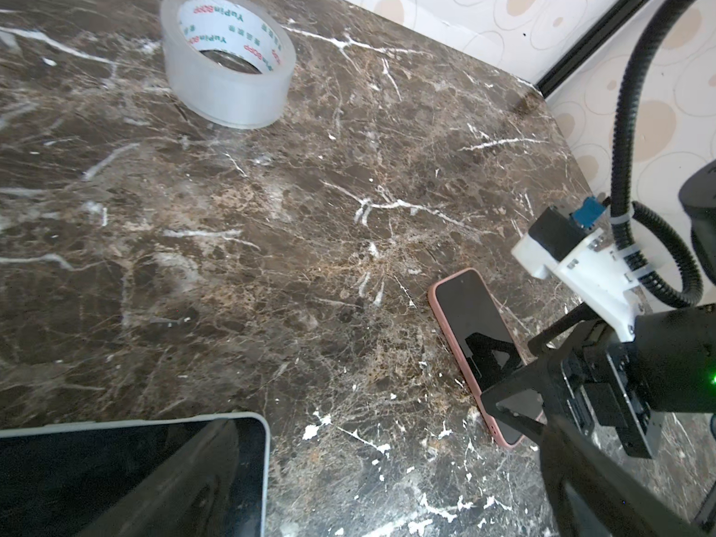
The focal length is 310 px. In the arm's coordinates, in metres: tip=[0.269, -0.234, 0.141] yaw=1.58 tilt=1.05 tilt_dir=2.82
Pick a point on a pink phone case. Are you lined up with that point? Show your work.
Pink phone case: pixel (433, 301)
Where the gripper would land if it went straight down: (278, 443)
Gap right in the image ≈ 0.124 m
Gap up in the image ≈ 0.109 m
Image right, in the arm's axes = (cos(yaw), sin(yaw)) = (cos(1.58), sin(1.58)) = (-0.009, 1.000)
Image up, in the arm's axes = (-sin(yaw), cos(yaw)) = (-1.000, -0.009)
Move = gap right × image right + gap up × image up = 0.124 × (-0.009, 1.000) + 0.109 × (-1.000, -0.009) = (-0.110, 0.123) m
New position = tip + move = (0.269, -0.234) + (-0.110, 0.123) = (0.159, -0.111) m
Length of the move = √((-0.110)² + 0.123²) = 0.165 m
Lined up (within 0.02 m)? 0.165 ≥ 0.02, so no
